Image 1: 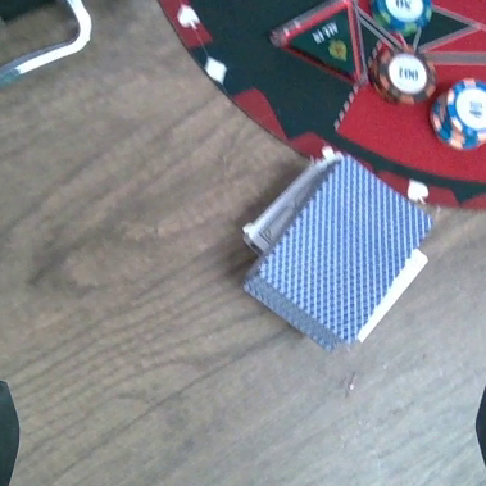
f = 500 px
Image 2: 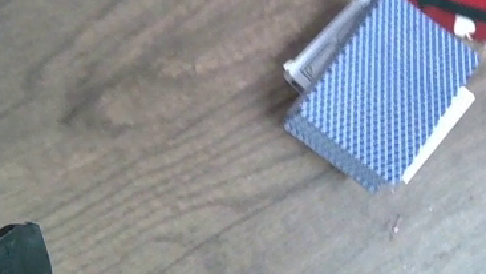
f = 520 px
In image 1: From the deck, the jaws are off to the left as seen in the photo.
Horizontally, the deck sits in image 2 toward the right.
